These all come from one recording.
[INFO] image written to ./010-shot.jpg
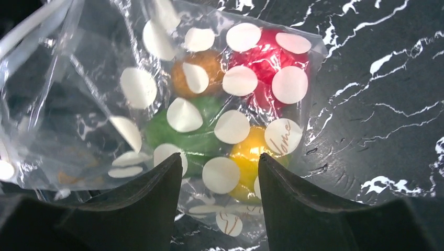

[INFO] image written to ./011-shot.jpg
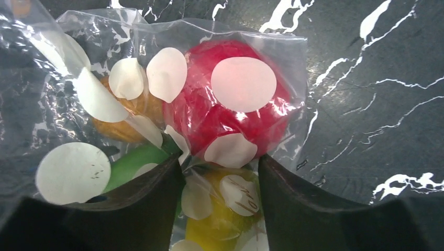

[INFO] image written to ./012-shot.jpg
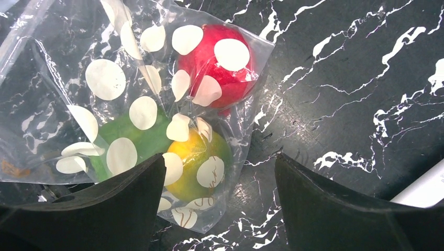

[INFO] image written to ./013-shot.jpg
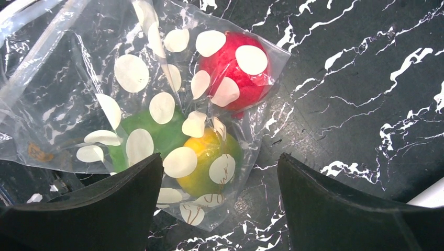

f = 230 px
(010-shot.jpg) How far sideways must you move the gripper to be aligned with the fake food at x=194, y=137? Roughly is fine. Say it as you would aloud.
left: two centimetres

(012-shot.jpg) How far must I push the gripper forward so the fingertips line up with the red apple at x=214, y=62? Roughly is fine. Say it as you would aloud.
seven centimetres

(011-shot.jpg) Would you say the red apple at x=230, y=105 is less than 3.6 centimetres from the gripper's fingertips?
no

